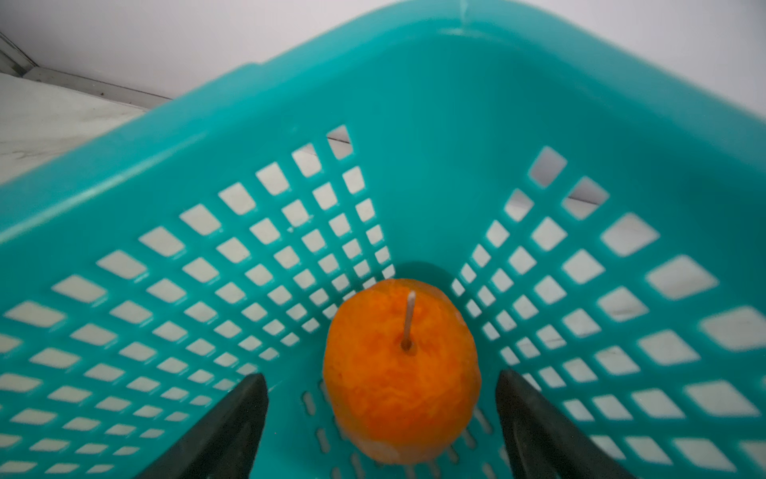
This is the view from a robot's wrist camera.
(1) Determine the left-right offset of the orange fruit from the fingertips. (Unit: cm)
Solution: Right 0.8 cm
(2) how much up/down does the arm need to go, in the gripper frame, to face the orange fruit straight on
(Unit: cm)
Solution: Up 0.8 cm
